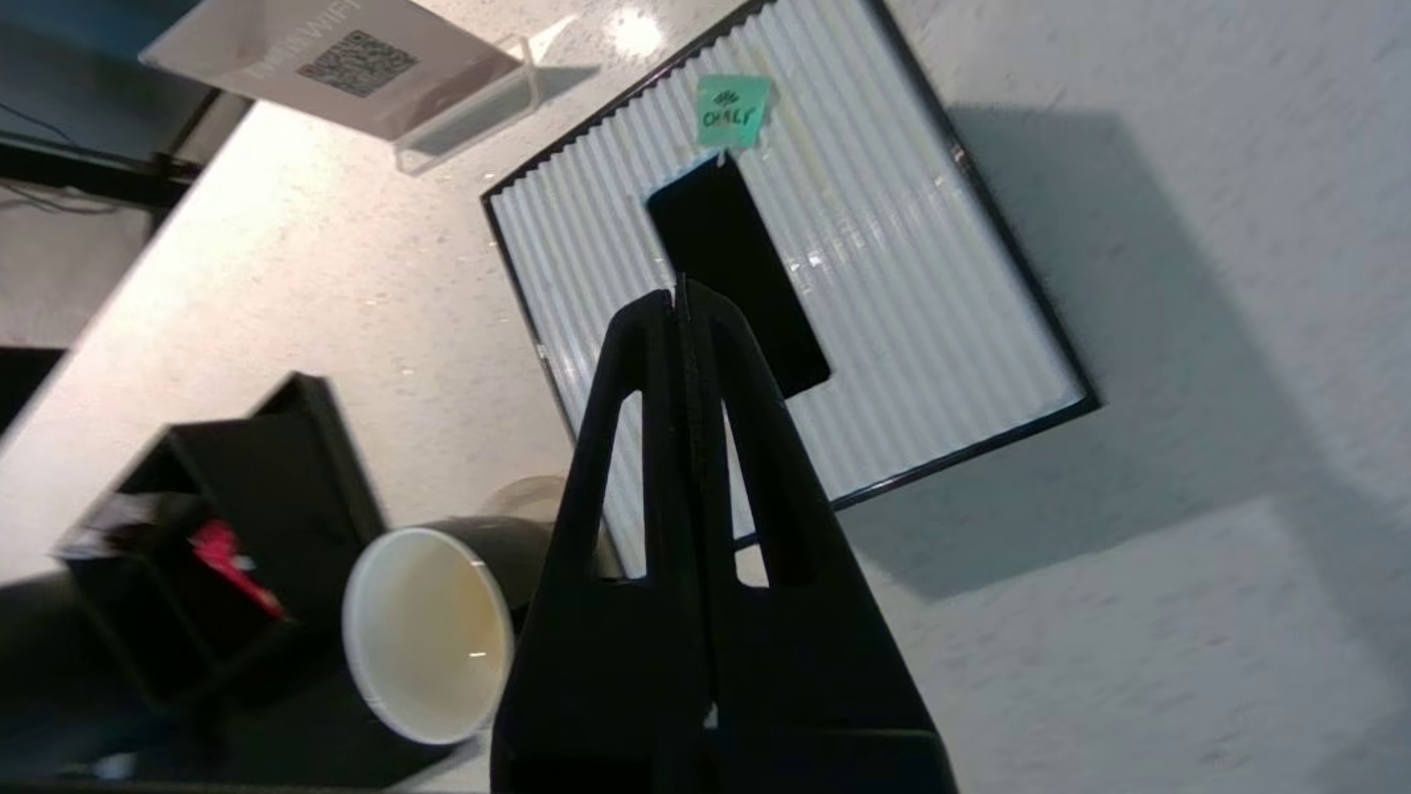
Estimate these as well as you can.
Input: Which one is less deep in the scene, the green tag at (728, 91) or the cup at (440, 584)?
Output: The green tag
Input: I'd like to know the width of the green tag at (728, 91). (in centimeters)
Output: 2 centimeters
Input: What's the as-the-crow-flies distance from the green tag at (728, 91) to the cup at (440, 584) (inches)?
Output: 10 inches
